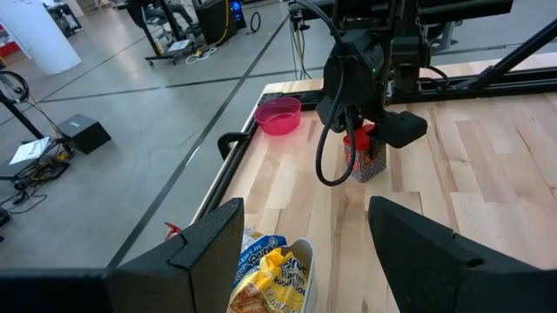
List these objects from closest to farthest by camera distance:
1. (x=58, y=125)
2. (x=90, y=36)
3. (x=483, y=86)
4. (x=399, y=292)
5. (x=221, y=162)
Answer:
(x=399, y=292)
(x=483, y=86)
(x=221, y=162)
(x=58, y=125)
(x=90, y=36)

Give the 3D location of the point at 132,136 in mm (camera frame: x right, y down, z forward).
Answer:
(-1408, -212, 2665)

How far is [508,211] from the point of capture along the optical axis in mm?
400

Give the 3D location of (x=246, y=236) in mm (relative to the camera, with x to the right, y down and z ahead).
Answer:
(-42, 96, 350)

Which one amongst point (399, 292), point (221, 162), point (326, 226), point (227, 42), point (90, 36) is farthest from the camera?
point (90, 36)

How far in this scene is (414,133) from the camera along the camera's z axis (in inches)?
15.12

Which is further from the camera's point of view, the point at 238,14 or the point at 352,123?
the point at 238,14

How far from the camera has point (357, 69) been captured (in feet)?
1.037

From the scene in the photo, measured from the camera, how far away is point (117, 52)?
5084 mm

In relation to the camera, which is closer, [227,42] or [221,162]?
[221,162]

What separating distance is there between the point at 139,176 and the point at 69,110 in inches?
88.59

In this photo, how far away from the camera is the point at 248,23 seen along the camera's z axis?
15.012 ft

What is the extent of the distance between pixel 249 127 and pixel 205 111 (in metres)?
2.134

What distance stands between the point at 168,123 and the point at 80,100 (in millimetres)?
1964

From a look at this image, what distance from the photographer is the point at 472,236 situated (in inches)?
15.24

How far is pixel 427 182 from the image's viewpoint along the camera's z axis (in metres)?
0.474

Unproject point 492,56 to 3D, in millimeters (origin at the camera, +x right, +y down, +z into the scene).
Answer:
(1656, -803, 2186)

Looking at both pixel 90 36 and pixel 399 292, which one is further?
pixel 90 36

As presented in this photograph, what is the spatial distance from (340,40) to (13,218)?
281.9cm

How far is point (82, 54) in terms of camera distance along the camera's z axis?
5145 millimetres

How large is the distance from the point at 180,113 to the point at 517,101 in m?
2.697

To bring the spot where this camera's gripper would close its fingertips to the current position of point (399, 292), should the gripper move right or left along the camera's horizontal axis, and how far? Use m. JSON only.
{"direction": "right", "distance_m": 0.026}

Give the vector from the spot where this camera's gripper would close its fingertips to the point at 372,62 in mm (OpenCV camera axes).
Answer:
(92, -128, 206)

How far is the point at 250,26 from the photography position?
4.415m

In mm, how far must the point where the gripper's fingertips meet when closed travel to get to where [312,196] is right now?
407

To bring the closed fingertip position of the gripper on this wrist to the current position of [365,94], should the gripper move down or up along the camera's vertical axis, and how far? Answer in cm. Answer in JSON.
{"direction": "up", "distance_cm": 9.5}

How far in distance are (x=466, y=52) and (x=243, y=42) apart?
9.278 ft
